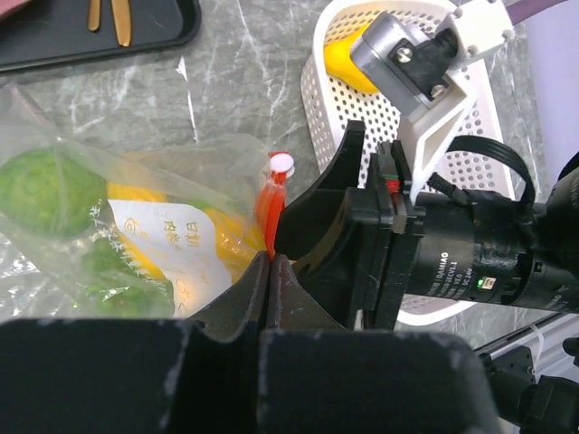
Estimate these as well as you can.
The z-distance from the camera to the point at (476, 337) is 52.8cm.
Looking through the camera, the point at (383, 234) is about 13.2cm away.
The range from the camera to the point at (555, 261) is 16.2cm.
